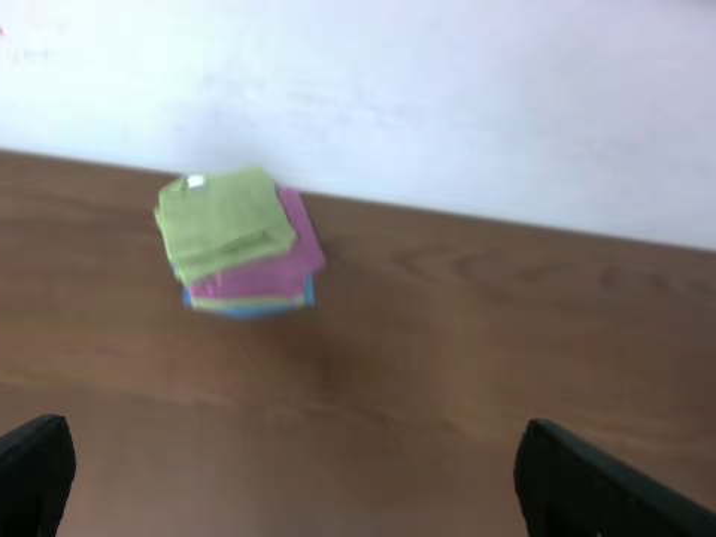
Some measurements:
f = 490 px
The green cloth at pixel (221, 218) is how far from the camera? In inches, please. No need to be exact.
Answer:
23 inches
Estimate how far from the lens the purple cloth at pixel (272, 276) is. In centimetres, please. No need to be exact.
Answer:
59 centimetres
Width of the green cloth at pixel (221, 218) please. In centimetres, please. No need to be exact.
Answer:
14 centimetres
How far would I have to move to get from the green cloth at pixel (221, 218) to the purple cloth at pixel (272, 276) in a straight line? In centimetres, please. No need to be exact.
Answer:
9 centimetres
